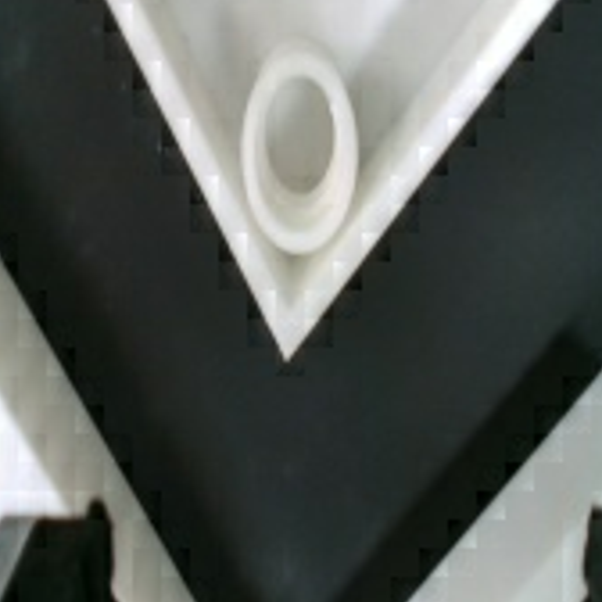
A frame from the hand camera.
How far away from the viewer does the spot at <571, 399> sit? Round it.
Maybe 20 centimeters.
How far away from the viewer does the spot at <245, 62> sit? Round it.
Maybe 18 centimeters.
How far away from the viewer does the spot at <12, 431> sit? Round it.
Maybe 17 centimeters.
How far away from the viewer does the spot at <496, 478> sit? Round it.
Maybe 21 centimeters.
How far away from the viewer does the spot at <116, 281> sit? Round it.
Maybe 19 centimeters.
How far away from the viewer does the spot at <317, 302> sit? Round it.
Maybe 16 centimeters.
